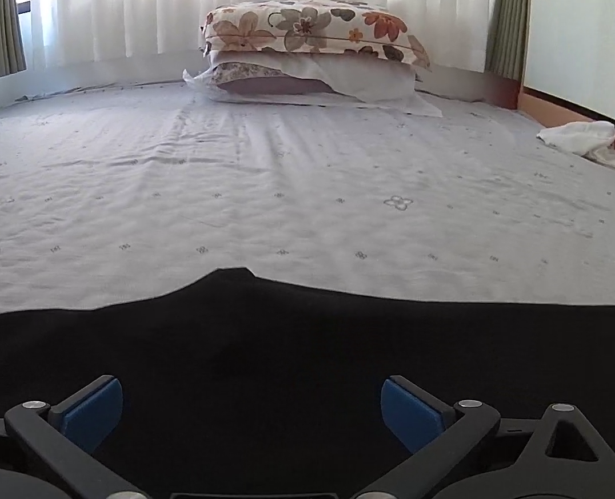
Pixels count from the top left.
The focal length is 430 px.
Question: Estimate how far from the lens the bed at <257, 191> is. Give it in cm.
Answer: It's 60.0 cm away.

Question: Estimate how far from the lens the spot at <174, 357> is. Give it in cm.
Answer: It's 28.2 cm away.

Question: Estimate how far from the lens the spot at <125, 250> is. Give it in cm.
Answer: It's 42.8 cm away.

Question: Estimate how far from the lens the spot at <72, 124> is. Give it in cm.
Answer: It's 99.9 cm away.

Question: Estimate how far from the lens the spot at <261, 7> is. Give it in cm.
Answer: It's 117.2 cm away.

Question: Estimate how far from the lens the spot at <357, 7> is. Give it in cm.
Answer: It's 125.4 cm away.

